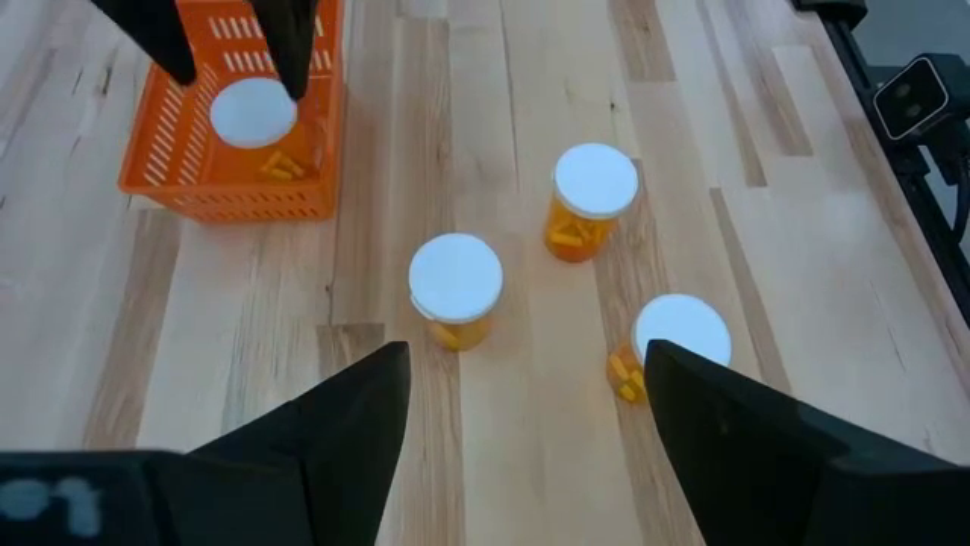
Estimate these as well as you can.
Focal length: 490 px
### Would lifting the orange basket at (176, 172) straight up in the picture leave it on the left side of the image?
Yes.

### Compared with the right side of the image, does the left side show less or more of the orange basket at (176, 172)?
More.

